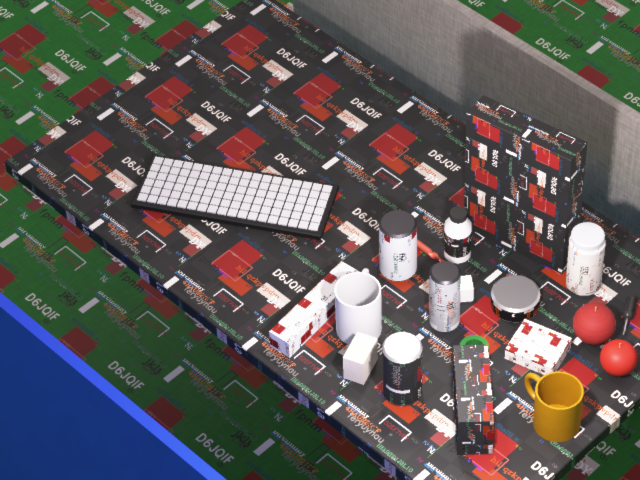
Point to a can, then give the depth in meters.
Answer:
(444, 296), 3.536 meters

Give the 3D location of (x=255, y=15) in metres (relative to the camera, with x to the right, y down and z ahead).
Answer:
(-0.128, -0.446, 4.167)

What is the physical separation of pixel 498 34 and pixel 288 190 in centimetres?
48.9

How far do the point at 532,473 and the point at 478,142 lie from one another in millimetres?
581

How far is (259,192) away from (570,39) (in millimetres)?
1414

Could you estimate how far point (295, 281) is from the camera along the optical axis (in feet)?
12.139

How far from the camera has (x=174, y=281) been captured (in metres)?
3.709

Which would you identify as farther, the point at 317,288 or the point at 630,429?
the point at 630,429

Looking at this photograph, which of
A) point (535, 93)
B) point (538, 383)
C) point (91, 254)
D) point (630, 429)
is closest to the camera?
point (538, 383)

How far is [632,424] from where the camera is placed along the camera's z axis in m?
4.226

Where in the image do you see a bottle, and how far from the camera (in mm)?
(457, 236), 3663 mm

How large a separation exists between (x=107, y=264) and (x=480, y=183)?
117.3 centimetres

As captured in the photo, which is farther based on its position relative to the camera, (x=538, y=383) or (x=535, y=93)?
(x=535, y=93)

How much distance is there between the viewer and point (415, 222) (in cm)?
362.2

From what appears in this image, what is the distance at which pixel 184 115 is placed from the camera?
3986 mm

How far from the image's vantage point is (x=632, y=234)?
374.8cm

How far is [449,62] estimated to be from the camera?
4055mm

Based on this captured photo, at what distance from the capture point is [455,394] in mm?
3438

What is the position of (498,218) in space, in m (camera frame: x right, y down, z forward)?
(0.315, -0.038, 3.696)
